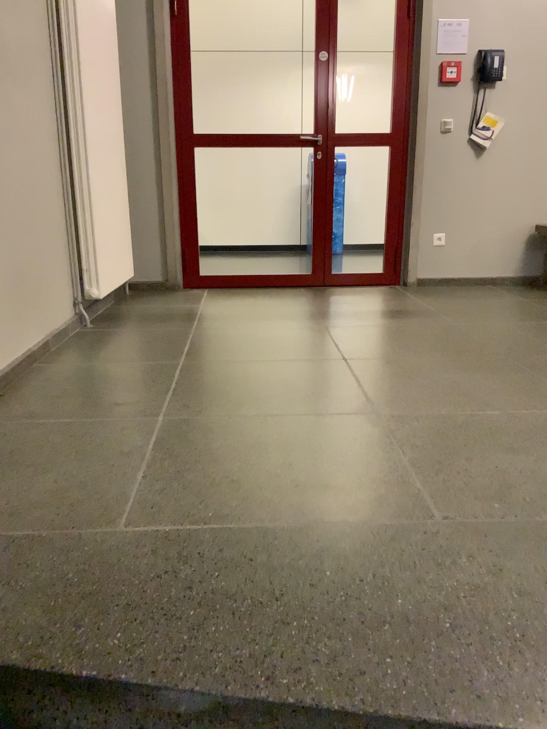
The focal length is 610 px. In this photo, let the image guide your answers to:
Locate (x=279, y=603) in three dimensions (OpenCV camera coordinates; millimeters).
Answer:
(12, 450, 1105)

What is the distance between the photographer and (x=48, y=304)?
2.85 meters

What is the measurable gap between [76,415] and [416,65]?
11.5 ft

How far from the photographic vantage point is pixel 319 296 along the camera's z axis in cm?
425

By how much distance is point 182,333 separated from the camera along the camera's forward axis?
124 inches

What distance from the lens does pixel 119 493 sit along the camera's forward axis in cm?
151

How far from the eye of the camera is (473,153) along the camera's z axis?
4402 millimetres

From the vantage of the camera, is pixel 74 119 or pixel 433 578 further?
pixel 74 119

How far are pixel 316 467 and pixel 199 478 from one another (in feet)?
1.04

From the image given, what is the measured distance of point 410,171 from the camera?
14.4 feet

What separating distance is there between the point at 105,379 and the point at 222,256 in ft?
8.36

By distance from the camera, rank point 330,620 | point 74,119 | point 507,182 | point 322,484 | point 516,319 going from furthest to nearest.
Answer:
point 507,182
point 516,319
point 74,119
point 322,484
point 330,620

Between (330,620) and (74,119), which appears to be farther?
(74,119)

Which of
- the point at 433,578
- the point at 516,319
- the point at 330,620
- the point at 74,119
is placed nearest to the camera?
the point at 330,620

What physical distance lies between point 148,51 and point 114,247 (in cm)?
147

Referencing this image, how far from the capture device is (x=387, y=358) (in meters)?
2.68

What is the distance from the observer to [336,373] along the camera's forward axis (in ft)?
8.16

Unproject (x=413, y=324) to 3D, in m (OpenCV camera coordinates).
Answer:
(0.77, -0.17, 3.33)

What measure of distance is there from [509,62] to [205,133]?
7.21 ft

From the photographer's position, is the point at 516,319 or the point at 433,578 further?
the point at 516,319

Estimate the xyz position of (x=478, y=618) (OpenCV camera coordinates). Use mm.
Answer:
(364, 461, 1072)

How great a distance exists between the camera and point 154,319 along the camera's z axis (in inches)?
138

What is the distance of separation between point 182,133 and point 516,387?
119 inches
